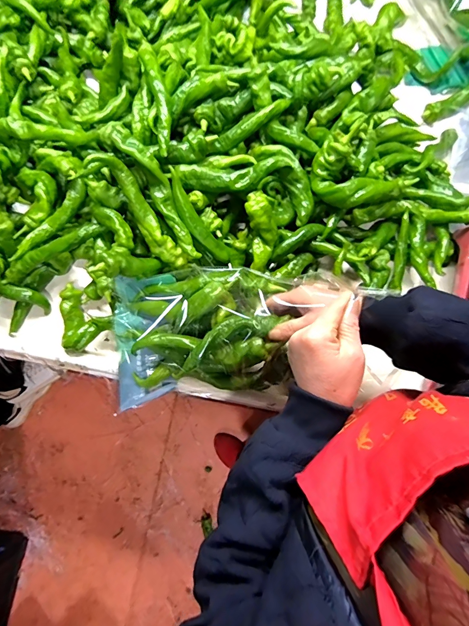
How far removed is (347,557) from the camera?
0.783 ft

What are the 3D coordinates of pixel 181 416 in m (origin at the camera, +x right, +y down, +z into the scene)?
(-0.195, 0.386, 1.298)

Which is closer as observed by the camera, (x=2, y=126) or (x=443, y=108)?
(x=2, y=126)

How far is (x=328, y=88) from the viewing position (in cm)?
56.6

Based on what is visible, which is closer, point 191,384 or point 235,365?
point 235,365

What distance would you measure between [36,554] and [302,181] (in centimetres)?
152.1

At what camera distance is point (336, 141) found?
1.692 feet

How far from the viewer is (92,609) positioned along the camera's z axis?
118.3 cm

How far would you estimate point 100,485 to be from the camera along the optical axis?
129.4 centimetres

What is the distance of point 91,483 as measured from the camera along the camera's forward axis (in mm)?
1291

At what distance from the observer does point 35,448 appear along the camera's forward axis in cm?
131.1

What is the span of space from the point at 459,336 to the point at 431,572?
9.27 inches

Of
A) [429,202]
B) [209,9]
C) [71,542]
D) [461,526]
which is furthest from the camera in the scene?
[71,542]

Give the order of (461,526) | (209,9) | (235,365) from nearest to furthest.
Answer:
(461,526)
(235,365)
(209,9)

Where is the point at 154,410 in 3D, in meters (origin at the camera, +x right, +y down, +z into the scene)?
(-0.308, 0.373, 1.344)

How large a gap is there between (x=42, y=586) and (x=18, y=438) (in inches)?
20.49

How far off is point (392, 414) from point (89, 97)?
73.4 cm

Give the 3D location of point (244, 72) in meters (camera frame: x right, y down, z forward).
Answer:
(0.015, -0.363, 0.549)

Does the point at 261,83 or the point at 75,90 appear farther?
the point at 75,90

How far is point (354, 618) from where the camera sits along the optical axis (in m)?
0.198

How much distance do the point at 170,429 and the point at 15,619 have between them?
0.825 m

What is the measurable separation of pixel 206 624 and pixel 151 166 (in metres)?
0.530

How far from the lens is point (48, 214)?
58.4cm
